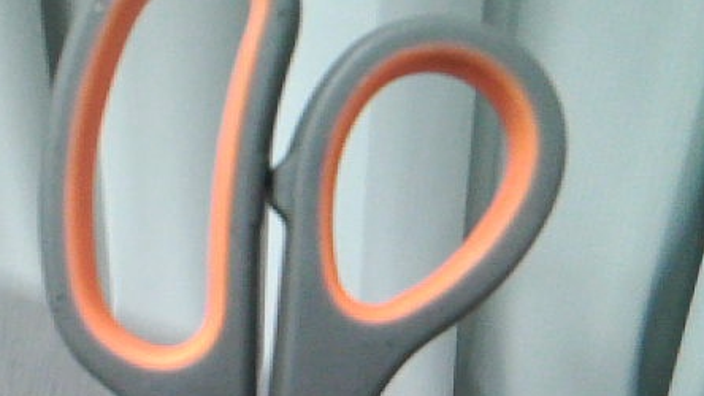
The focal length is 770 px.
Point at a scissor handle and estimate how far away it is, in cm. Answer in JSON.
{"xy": [191, 390], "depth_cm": 11.0}
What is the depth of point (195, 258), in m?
0.516
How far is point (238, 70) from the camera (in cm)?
11.2
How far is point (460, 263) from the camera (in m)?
0.115
